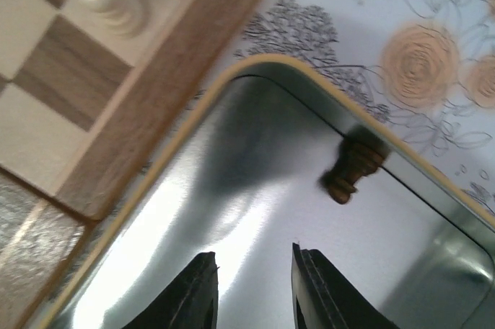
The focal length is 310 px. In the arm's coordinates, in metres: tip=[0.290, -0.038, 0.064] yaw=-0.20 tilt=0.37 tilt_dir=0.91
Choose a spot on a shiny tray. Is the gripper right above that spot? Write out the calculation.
Shiny tray: pixel (231, 199)
Where the gripper would land: (244, 218)
Offset right in the picture ≈ -0.006 m
Offset up in the picture ≈ 0.009 m
Picture right, in the arm's axes = (cos(yaw), sin(yaw)) = (cos(-0.20), sin(-0.20)) = (0.980, -0.199)
Picture up, in the arm's axes = (-sin(yaw), cos(yaw)) = (0.199, 0.980)
Move = offset right × picture right + offset up × picture up = -0.006 × (0.980, -0.199) + 0.009 × (0.199, 0.980) = (-0.004, 0.010) m
New position = tip + move = (0.290, -0.038) + (-0.004, 0.010) = (0.286, -0.028) m
Length of the move = √((-0.004)² + 0.010²) = 0.011 m
Lined up (within 0.02 m)? 0.011 < 0.02, so yes
